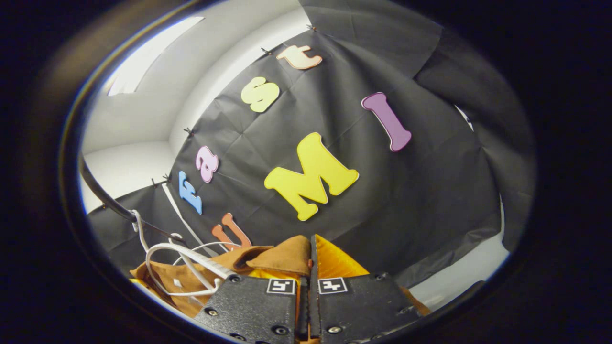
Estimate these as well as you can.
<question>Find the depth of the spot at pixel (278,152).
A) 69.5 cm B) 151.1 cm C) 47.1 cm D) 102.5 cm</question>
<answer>A</answer>
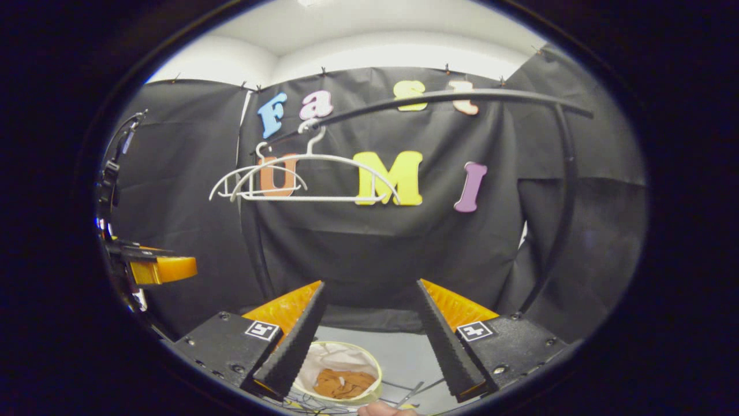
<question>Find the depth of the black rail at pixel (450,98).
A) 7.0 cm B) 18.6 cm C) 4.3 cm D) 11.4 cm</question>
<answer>B</answer>
